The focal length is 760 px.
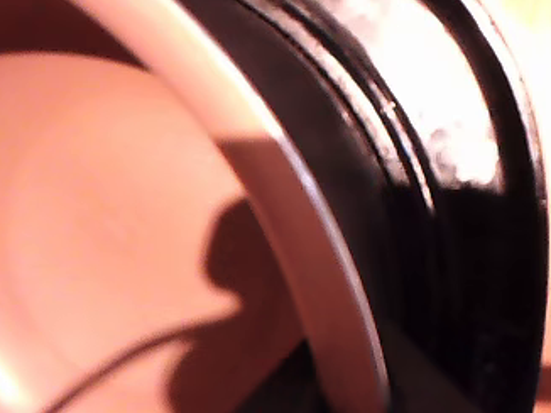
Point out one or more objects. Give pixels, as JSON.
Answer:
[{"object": "pot", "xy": [29, 254]}]

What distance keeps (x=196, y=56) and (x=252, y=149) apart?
1.3 centimetres

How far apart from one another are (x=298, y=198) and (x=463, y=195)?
0.100 m

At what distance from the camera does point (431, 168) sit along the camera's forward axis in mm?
187

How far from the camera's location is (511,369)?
0.595 ft

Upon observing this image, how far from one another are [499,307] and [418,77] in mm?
60

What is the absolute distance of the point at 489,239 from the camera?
7.26 inches

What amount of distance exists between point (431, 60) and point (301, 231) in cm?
10.5

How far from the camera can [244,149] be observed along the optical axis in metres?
0.096

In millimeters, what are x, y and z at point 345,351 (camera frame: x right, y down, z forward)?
(9, 19, 101)

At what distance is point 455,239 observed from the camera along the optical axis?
0.613ft

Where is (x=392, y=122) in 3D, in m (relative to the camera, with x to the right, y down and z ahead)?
(0.029, -0.021, 0.188)

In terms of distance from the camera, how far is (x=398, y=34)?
190 millimetres

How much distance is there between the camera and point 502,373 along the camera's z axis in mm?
182

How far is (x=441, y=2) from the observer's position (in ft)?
0.607
